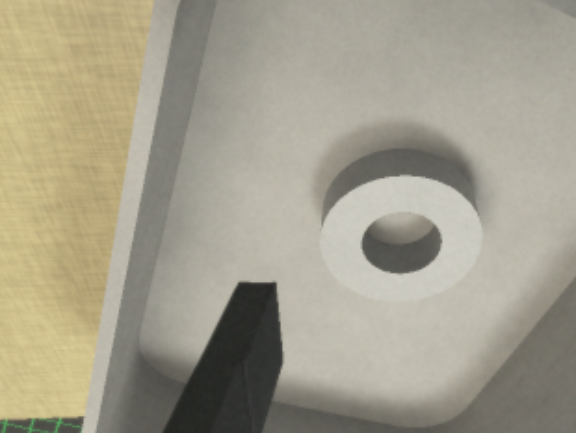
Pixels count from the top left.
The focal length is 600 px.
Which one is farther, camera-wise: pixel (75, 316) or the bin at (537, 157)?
Pixel (75, 316).
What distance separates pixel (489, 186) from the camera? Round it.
0.23 m.
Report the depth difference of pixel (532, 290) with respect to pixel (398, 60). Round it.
0.06 m.
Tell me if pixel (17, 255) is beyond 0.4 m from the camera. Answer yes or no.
No.
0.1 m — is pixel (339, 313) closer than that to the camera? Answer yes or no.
No.
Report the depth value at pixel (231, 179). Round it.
0.25 m.
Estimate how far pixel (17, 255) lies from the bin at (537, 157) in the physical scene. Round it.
0.22 m.
